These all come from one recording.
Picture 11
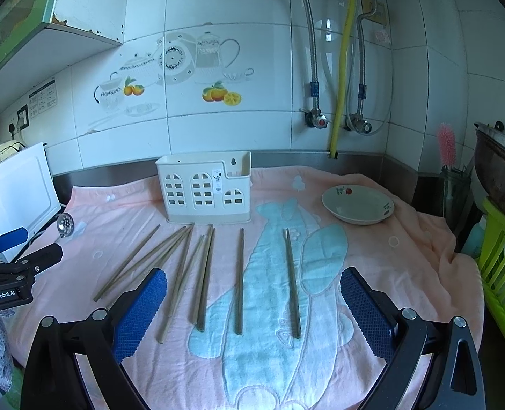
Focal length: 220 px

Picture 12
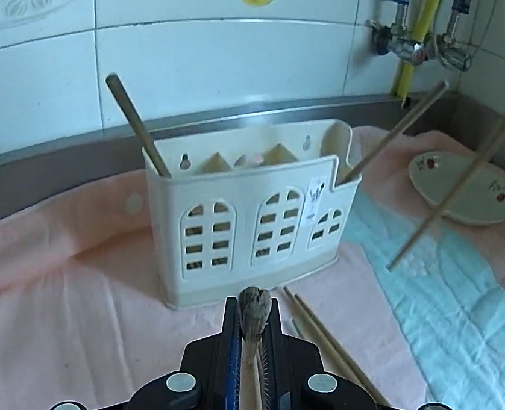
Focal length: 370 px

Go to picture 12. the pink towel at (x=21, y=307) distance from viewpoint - 29.8cm.
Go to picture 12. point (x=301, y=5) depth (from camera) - 39.5cm.
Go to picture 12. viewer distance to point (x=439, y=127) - 63.7cm.
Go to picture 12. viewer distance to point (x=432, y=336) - 32.0cm.
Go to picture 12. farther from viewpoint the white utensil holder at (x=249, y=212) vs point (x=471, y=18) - Point (x=471, y=18).
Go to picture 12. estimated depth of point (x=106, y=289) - 33.6cm.
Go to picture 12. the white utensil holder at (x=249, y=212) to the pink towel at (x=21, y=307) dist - 24.0cm.
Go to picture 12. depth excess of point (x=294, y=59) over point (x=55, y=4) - 16.9cm.
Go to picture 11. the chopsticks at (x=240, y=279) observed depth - 31.9cm.
